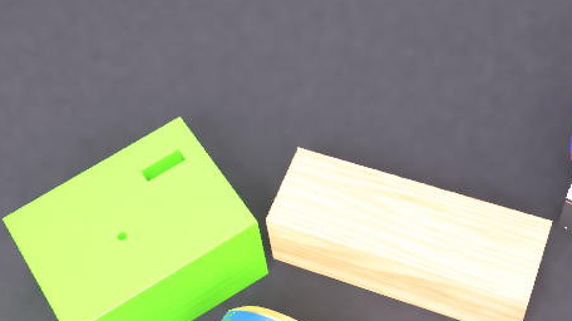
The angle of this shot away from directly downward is 32 deg.
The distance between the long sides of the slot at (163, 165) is 0.7 cm.
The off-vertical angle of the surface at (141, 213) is 90 deg.
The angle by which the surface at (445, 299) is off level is 90 deg.
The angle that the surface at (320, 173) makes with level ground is 0 deg.
